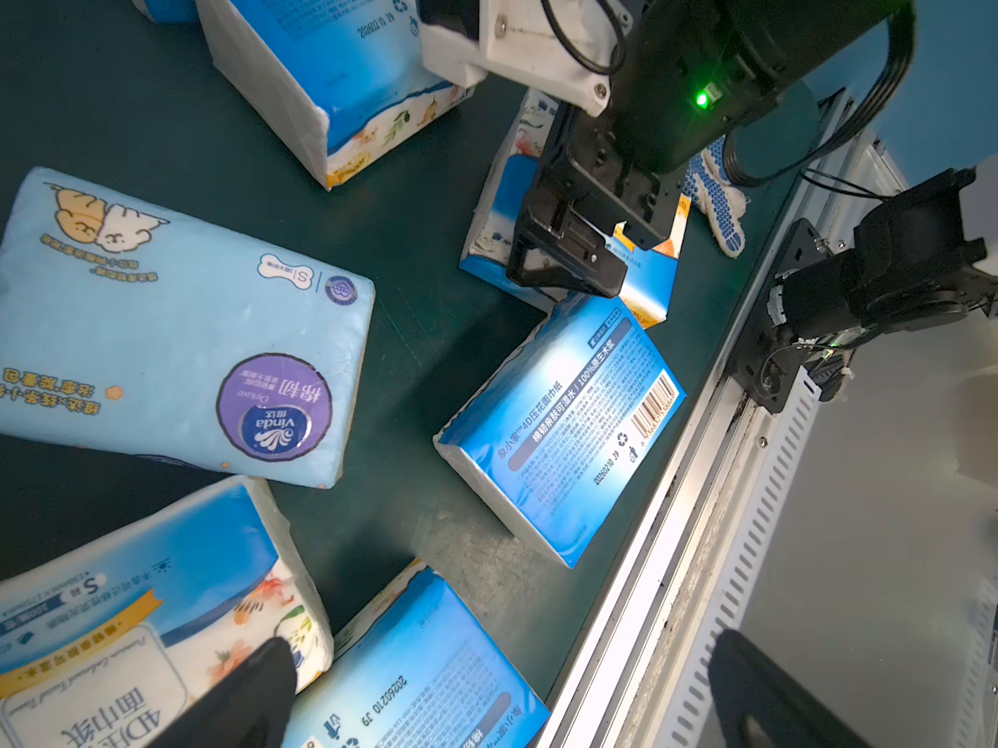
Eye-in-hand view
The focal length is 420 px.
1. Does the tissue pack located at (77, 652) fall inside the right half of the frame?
no
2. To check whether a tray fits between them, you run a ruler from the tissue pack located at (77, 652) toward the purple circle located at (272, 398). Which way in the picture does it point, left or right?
right
